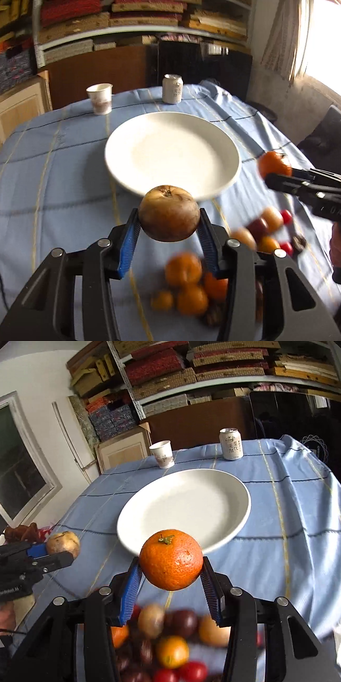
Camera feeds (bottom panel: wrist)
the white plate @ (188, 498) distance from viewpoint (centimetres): 35
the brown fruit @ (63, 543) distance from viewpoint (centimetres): 16
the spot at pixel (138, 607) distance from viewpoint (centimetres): 19
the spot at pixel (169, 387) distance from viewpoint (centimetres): 100
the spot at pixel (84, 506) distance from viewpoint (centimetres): 53
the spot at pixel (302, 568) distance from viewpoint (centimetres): 15
